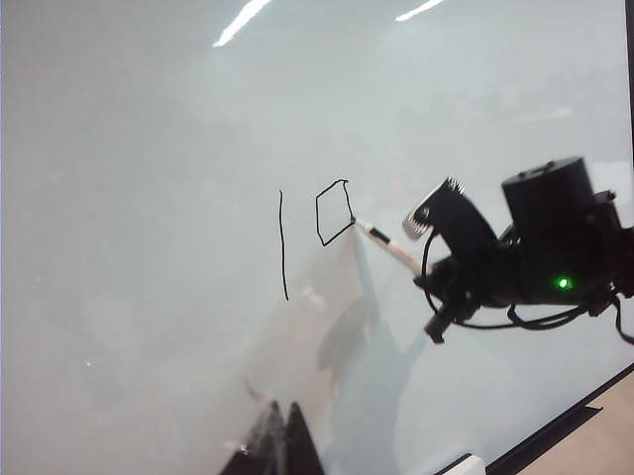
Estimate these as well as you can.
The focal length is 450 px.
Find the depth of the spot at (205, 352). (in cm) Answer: 49.0 cm.
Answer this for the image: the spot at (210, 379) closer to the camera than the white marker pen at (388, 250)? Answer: Yes.
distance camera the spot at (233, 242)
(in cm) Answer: 49.0 cm.
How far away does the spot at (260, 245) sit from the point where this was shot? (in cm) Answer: 50.5 cm.
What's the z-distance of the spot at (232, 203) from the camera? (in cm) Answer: 48.3 cm.
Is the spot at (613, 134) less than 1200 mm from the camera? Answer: Yes.
